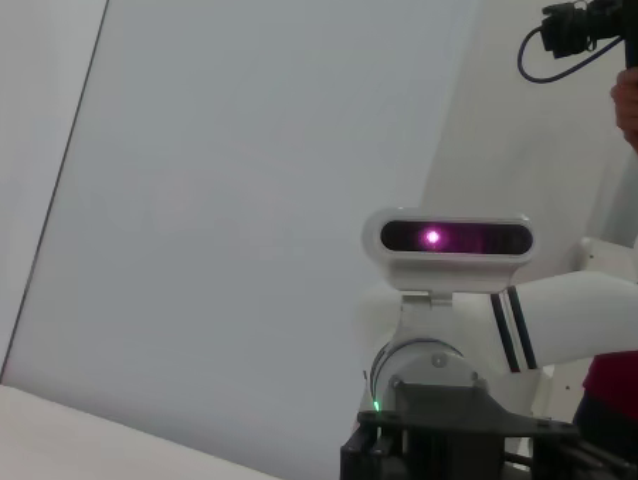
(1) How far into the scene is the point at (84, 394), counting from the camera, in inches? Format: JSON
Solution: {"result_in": 37.9}
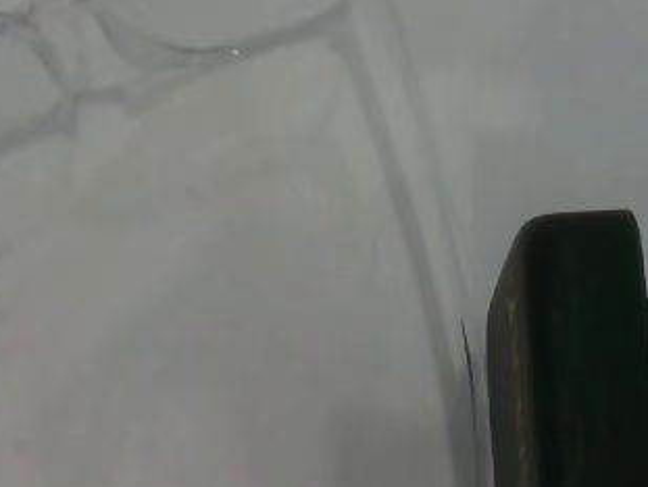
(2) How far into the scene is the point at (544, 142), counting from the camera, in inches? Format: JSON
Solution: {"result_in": 10.8}
